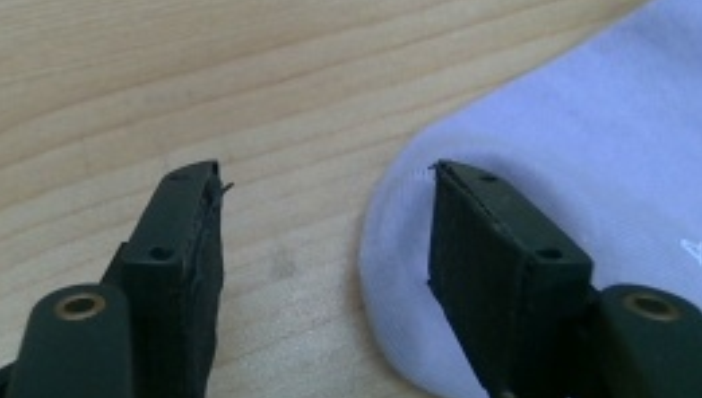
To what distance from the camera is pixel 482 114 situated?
0.513 feet

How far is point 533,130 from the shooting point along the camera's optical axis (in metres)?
0.16

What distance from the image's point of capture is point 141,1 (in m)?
0.16

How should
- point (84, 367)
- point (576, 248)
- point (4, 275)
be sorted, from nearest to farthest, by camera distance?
point (84, 367) < point (576, 248) < point (4, 275)

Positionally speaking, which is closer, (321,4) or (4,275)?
(4,275)

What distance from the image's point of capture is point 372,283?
0.13 meters

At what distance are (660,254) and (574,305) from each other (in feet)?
0.26

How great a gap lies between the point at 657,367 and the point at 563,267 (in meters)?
0.01

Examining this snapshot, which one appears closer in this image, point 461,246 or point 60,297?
point 60,297

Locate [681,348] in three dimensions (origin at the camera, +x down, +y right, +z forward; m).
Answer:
(0.015, 0.034, 0.066)

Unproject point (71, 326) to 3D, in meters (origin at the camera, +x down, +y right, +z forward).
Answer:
(0.014, -0.031, 0.062)

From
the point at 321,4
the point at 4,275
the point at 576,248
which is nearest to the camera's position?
the point at 576,248

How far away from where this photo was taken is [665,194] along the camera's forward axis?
15.4 cm

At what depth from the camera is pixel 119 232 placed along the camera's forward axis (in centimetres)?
13.3

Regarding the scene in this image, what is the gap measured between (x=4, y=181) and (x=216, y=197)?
0.07 meters

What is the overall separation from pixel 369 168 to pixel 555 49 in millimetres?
67

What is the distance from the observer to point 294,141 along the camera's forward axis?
5.88 inches

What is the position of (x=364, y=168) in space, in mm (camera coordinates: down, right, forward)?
(-8, 3, 149)

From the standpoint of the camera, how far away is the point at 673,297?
0.07 meters

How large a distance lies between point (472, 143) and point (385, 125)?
0.02 metres

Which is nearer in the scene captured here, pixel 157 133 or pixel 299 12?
pixel 157 133

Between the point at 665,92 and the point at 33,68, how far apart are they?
0.17 metres

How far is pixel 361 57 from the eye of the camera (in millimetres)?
163
